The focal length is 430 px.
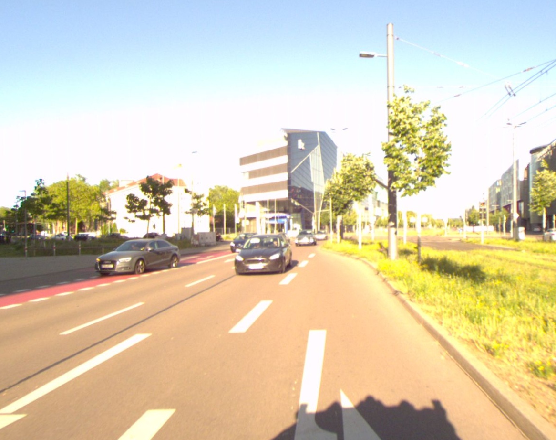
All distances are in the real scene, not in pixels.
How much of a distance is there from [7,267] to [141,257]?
29.3 feet

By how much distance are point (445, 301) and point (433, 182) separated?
5.81m

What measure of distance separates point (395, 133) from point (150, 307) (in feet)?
29.9

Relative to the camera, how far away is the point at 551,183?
3293 centimetres

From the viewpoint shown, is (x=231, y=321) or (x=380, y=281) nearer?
(x=231, y=321)

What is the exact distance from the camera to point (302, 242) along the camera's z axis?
40.4 m

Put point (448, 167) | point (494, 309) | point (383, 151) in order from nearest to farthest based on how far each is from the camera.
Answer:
1. point (494, 309)
2. point (448, 167)
3. point (383, 151)

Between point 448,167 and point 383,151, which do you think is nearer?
point 448,167

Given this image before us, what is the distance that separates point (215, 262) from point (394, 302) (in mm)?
16487

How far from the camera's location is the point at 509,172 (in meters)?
43.1

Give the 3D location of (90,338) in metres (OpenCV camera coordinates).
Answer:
(-3.08, 1.98, 7.62)

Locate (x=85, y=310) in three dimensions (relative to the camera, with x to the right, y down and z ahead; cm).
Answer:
(-428, 207, 1034)

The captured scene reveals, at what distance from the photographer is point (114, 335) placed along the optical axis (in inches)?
302

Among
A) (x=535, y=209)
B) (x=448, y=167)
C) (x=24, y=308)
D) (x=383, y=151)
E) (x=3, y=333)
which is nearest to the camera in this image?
(x=3, y=333)

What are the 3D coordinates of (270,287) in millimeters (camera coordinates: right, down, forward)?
(-126, 1996, 12785)

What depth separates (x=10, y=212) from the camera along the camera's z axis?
6137 centimetres

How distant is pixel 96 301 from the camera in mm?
11804

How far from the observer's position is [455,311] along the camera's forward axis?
24.0ft

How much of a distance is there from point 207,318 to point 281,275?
23.6 ft

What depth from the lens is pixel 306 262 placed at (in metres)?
21.6

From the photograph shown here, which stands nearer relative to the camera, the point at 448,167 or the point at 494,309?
the point at 494,309

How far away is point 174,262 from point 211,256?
30.2 feet

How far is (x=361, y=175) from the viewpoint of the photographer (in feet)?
84.1
